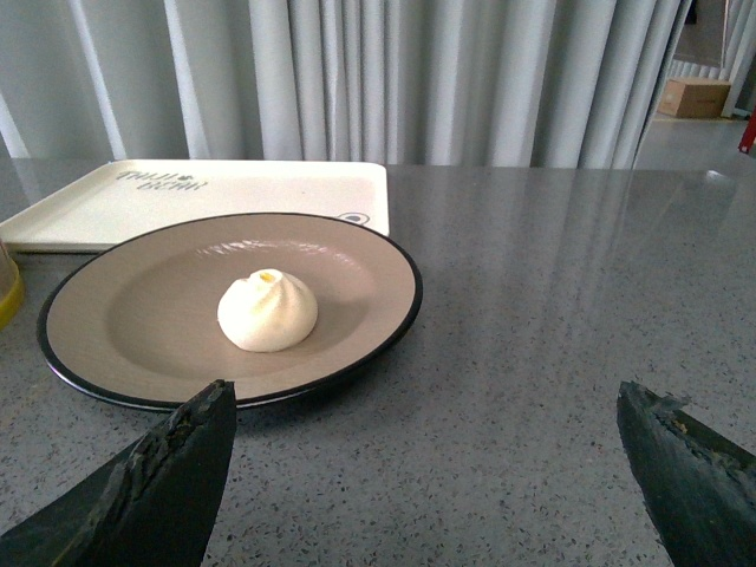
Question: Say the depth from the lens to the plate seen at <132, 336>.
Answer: approximately 0.282 m

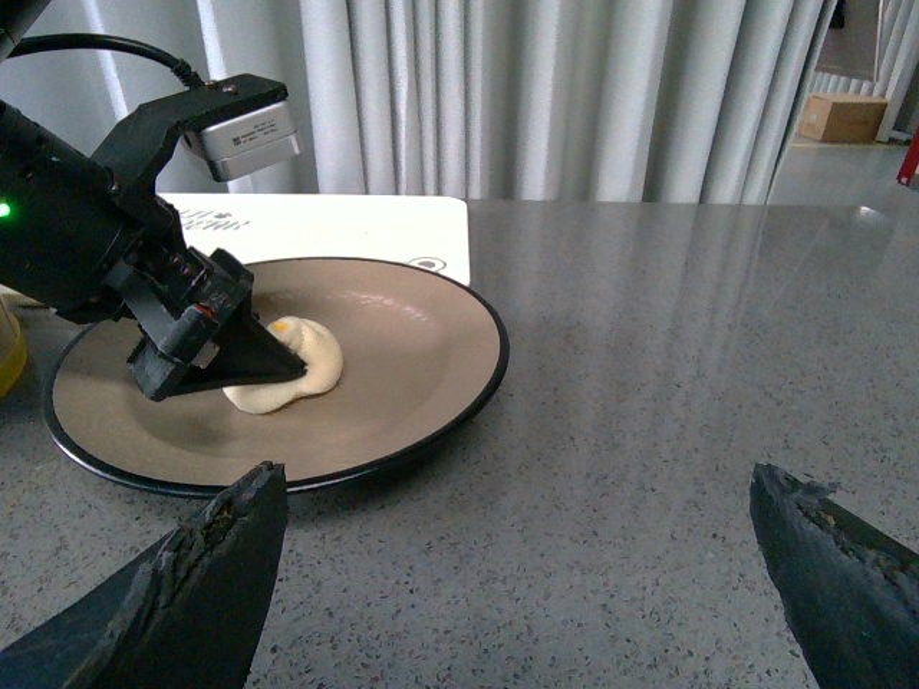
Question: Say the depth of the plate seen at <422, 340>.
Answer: approximately 0.336 m

